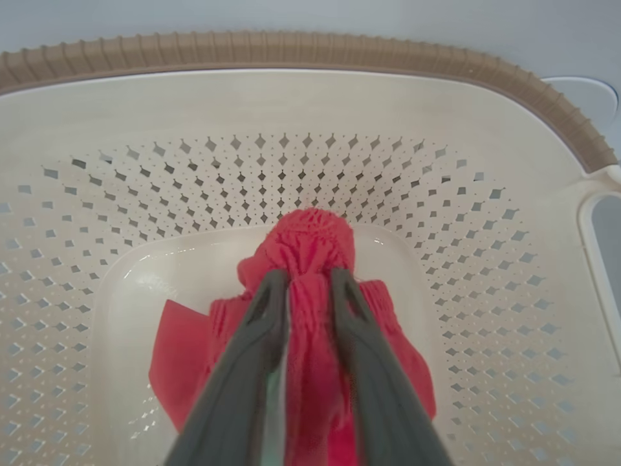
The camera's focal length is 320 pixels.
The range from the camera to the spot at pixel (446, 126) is 15.2 cm.
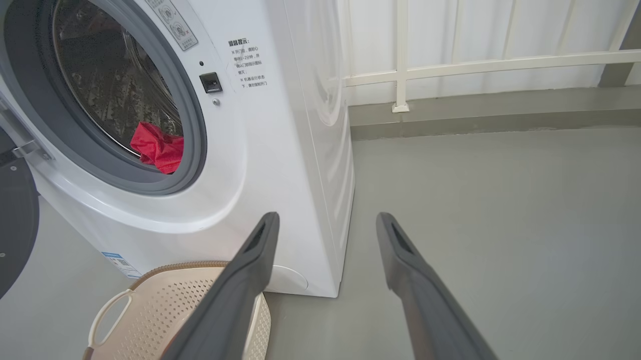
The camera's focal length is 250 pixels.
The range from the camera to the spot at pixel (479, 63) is 97.5 cm.
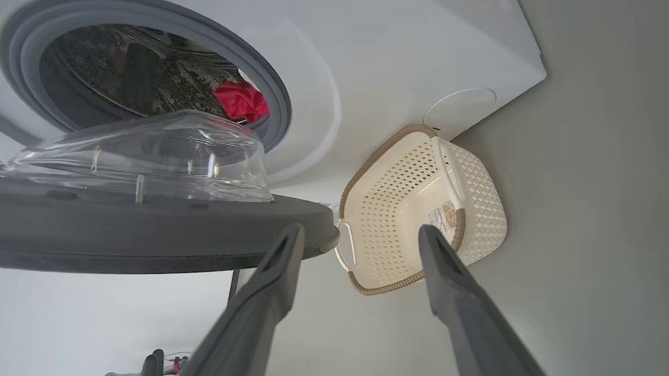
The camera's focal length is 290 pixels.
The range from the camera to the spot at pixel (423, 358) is 54.1 cm.
